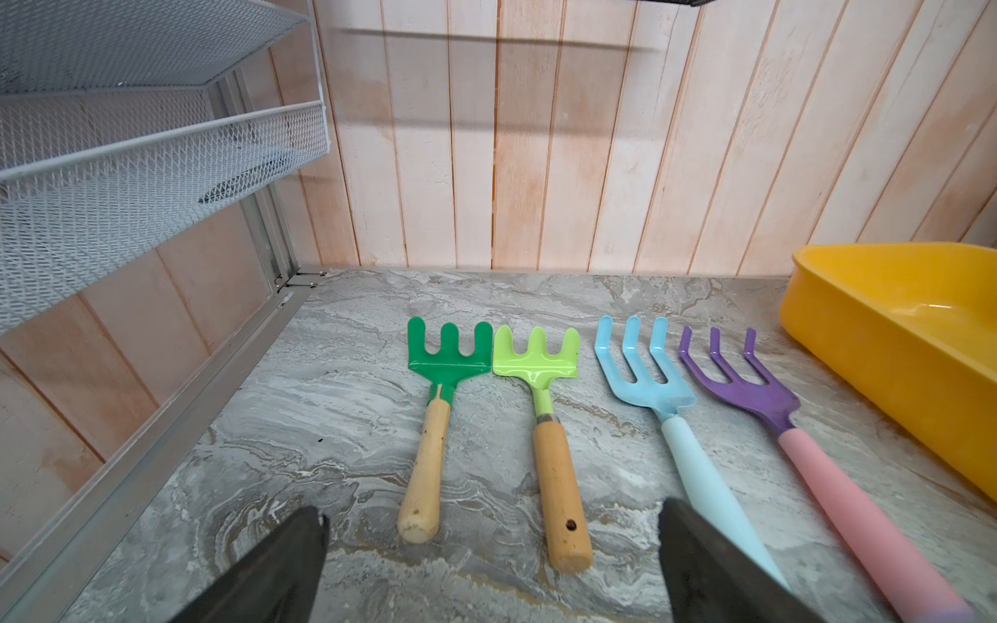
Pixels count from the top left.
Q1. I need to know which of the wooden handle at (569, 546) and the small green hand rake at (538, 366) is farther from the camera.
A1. The small green hand rake, I'd say.

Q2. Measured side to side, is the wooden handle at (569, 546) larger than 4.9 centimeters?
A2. no

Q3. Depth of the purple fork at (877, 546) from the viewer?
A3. Around 18.1 centimeters.

